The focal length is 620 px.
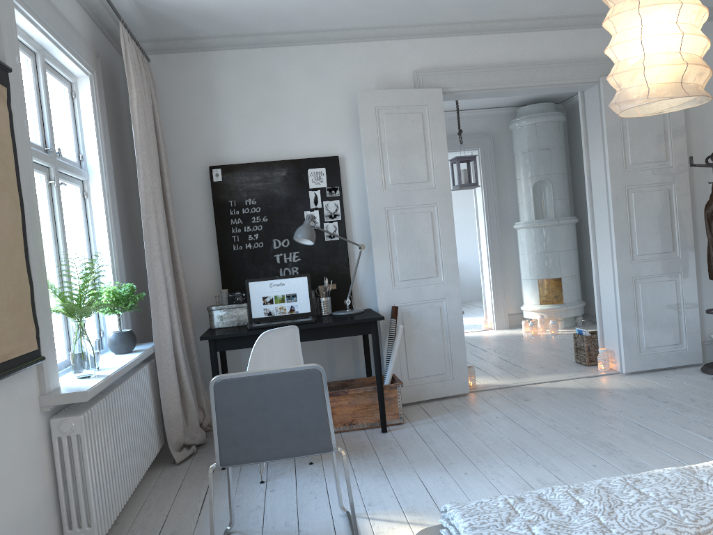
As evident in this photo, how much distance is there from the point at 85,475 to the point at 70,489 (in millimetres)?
76

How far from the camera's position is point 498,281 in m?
7.91

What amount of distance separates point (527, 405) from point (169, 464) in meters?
2.41

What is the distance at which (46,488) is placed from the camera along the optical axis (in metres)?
2.39

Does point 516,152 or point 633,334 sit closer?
point 633,334

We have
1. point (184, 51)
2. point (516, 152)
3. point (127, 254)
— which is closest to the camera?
point (127, 254)

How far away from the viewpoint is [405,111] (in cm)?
458

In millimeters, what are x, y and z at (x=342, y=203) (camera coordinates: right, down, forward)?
(-106, -560, 4606)

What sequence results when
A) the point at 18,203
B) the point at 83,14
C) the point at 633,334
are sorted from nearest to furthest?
1. the point at 18,203
2. the point at 83,14
3. the point at 633,334

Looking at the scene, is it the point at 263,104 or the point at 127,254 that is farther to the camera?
the point at 263,104

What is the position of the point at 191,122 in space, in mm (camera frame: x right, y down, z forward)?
(-1204, -1144, 4513)

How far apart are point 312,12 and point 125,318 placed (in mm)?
2351

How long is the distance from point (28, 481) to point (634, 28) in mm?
2665

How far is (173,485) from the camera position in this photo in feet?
11.2

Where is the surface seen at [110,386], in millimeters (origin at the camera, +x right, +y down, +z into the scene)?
(-1217, 531, 3054)

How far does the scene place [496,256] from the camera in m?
7.90

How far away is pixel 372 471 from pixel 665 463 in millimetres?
1476

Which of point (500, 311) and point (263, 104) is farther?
point (500, 311)

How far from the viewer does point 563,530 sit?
1238 millimetres

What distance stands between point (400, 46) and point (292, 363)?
8.65 ft

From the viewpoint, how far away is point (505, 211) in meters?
7.95

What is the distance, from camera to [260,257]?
4545mm

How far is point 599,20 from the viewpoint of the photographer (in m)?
4.77
